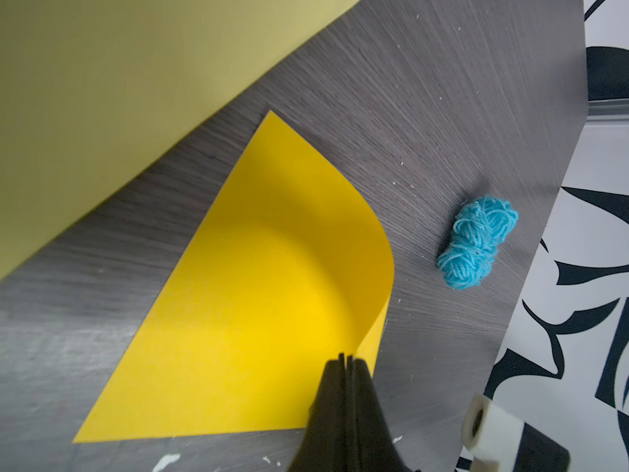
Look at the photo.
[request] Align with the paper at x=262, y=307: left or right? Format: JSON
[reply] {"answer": "left"}
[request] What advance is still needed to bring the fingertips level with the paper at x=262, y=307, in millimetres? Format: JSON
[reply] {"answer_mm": 43}
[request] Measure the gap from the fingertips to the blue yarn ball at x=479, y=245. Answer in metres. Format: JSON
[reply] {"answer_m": 0.184}
